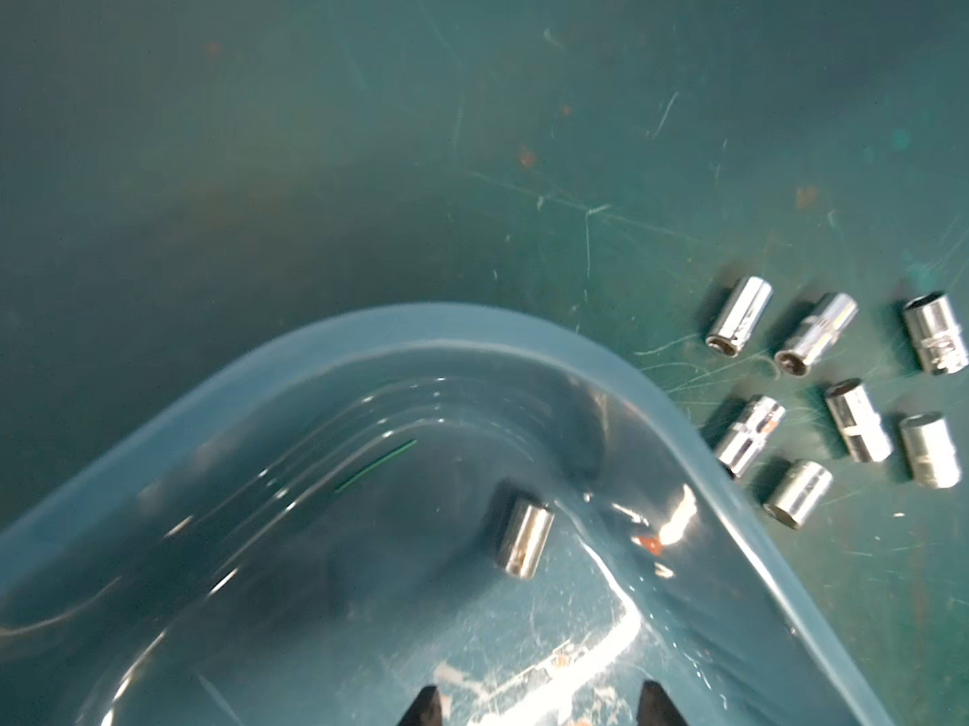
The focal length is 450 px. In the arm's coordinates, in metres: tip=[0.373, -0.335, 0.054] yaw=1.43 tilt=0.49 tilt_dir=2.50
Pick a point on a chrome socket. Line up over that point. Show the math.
Chrome socket: pixel (523, 536)
Going straight down, the gripper lands at: (513, 598)
Gap right in the image ≈ 0.003 m
Gap up in the image ≈ 0.017 m
Image right, in the arm's axes = (cos(yaw), sin(yaw)) = (cos(1.43), sin(1.43)) = (0.140, 0.990)
Image up, in the arm's axes = (-sin(yaw), cos(yaw)) = (-0.990, 0.140)
Move = gap right · image right + gap up · image up = 0.003 · (0.140, 0.990) + 0.017 · (-0.990, 0.140) = (-0.016, 0.005) m
New position = tip + move = (0.373, -0.335) + (-0.016, 0.005) = (0.357, -0.330) m
Distance to move = √((-0.016)² + 0.005²) = 0.017 m
Lined up before the move (within 0.02 m)? 0.017 < 0.02, so yes
